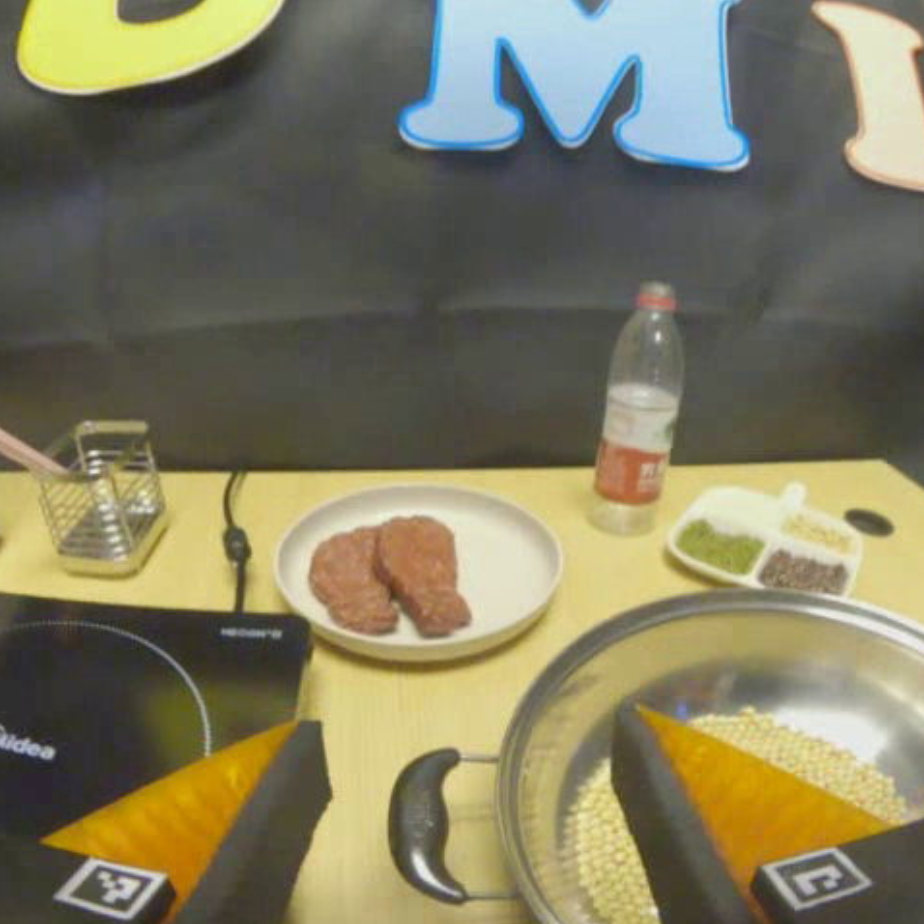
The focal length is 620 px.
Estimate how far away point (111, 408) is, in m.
0.583
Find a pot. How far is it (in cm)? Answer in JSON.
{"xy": [836, 667], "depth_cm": 29.2}
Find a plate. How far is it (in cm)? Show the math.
Pixel: (509, 561)
Edges: (275, 573), (559, 573)
Apparent size = 559 − 275 = 284 px
Real size ≈ 21.3 cm
Distance from the camera = focal length × real size / apparent size = 620 × 21.3 / 284 = 46.5 cm
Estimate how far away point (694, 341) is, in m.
0.595
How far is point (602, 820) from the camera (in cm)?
23.5
